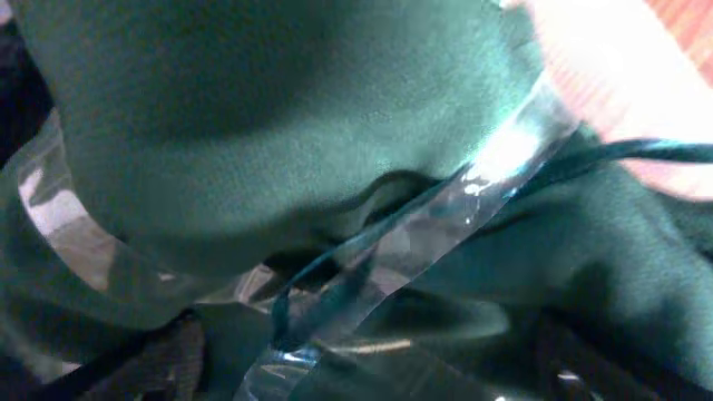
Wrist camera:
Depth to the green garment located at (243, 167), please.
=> Roughly 76 mm.
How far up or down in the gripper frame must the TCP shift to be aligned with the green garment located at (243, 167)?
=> Up 45 mm.
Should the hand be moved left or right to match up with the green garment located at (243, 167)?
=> Left.
